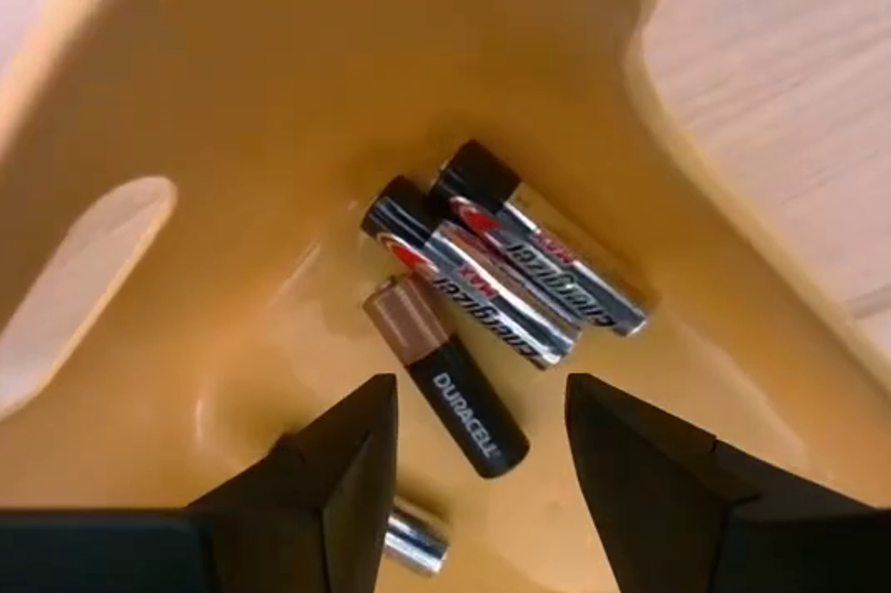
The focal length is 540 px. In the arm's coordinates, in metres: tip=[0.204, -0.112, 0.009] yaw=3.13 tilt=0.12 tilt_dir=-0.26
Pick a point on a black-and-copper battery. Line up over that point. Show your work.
Black-and-copper battery: pixel (402, 308)
Where the gripper would land: (482, 375)
Gap right in the image ≈ -0.017 m
Gap up in the image ≈ 0.015 m
Image right, in the arm's axes = (cos(yaw), sin(yaw)) = (cos(3.13), sin(3.13)) = (-1.000, 0.012)
Image up, in the arm's axes = (-sin(yaw), cos(yaw)) = (-0.012, -1.000)
Move = gap right × image right + gap up × image up = -0.017 × (-1.000, 0.012) + 0.015 × (-0.012, -1.000) = (0.017, -0.015) m
Goal = tip + move = (0.204, -0.112) + (0.017, -0.015) = (0.221, -0.127) m
Length of the move = √(0.017² + (-0.015)²) = 0.023 m
Already lined up (within 0.02 m)? 0.023 ≥ 0.02, so no
